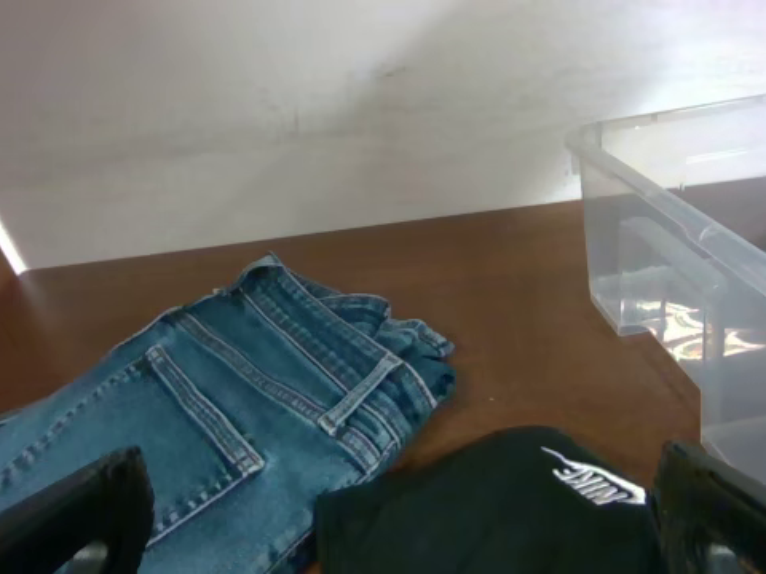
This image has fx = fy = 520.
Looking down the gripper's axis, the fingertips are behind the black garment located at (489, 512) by 0.092 m.
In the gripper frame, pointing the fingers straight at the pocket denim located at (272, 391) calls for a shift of 0.087 m left and 0.133 m down.
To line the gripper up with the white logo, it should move 0.085 m right and 0.102 m down.
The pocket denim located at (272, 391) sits 0.254 m from the gripper's fingertips.
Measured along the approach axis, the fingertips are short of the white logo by 0.089 m.
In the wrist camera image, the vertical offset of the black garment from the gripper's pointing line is 0.119 m down.
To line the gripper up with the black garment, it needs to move 0.037 m right.
